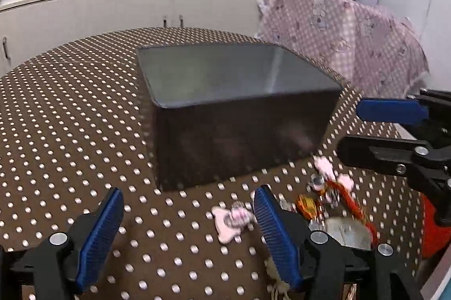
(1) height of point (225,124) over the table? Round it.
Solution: Its height is 5 centimeters.
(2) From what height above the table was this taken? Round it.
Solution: The camera is at 13 centimeters.
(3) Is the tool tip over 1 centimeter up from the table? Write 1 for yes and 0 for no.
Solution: 1
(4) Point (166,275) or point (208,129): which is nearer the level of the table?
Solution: Point (166,275) is lower.
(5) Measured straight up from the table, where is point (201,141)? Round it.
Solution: Its height is 4 centimeters.
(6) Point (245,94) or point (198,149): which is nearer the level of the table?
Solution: It's point (198,149).
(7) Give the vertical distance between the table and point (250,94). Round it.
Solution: Its height is 7 centimeters.
